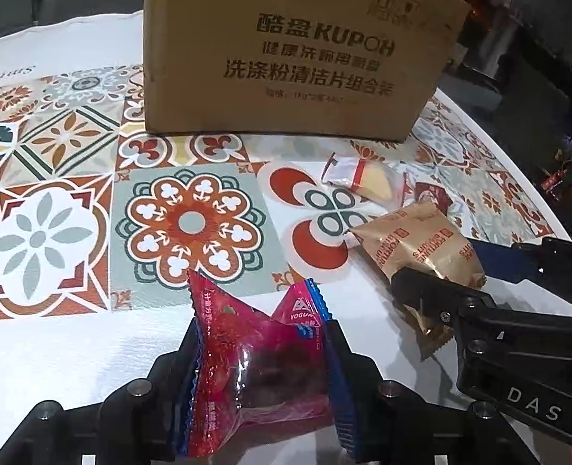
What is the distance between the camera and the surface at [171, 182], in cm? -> ~19.0 centimeters
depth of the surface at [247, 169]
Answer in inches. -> ~8.4 inches
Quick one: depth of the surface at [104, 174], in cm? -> ~18.2 centimeters
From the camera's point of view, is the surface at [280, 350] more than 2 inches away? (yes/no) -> yes
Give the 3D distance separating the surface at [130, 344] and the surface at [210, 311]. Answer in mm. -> ~59 millimeters
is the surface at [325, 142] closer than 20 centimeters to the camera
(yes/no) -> no
